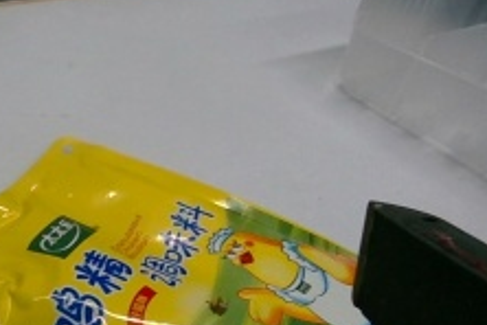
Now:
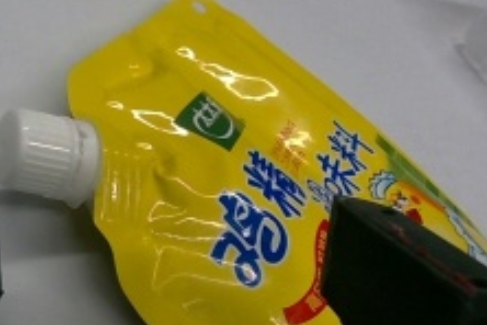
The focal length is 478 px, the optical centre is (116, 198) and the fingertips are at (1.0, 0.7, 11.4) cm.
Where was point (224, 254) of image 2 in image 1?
out of view
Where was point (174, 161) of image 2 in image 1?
[22, 278]
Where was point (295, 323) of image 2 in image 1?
out of view
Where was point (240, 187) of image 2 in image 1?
[69, 283]
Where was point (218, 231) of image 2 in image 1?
[53, 319]
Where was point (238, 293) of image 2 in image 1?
out of view
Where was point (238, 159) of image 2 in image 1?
[71, 262]
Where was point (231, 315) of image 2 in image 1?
out of view
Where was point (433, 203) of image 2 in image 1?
[269, 241]
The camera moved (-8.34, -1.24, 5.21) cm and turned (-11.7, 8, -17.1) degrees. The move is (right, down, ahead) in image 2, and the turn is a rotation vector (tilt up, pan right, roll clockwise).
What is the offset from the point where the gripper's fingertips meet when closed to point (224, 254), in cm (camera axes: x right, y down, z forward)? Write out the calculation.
Same point in image 1: out of view, so can't triangulate
Depth by eye ≈ 12.5 cm
Right of the camera = (x − centre x) × depth / focal length = (224 − 116) × 12.5 / 478 = 2.8 cm
Down from the camera = (y − centre y) × depth / focal length = (254 − 198) × 12.5 / 478 = 1.5 cm
Offset = (right, down, depth) − fingertips = (2.8, 1.5, 12.5) − (1.0, 0.7, 11.4) = (1.8, 0.8, 1.1) cm
Would closing now pinch that exact spot? maybe
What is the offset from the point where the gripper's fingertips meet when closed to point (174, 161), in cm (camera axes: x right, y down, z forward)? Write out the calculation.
Same point in image 1: (22, 278)
Lens distortion: small
Corrected for the turn = (22, 278) rotated by (11.7, -8, 17.1) degrees = (-54, 140)
Disparity in x = -54 − 174 = -228 px
Pixels from centre = -54 − 116 = -170 px
Depth = (focal length × move right − pixels from centre × move ahead) / disparity = (478 × (-8.34) − (-170) × 5.21) / (-228) = (-3986.52 − (-885.7)) / (-228) = -3100.82 / (-228) = 13.6 cm
Right of the camera = (x − centre x) × depth / focal length = (174 − 116) × 13.6 / 478 = 1.7 cm
Down from the camera = (y − centre y) × depth / focal length = (161 − 198) × 13.6 / 478 = -1.1 cm
Offset = (right, down, depth) − fingertips = (1.7, -1.1, 13.6) − (1.0, 0.7, 11.4) = (0.7, -1.8, 2.2) cm
Would closing now pinch that exact spot? no
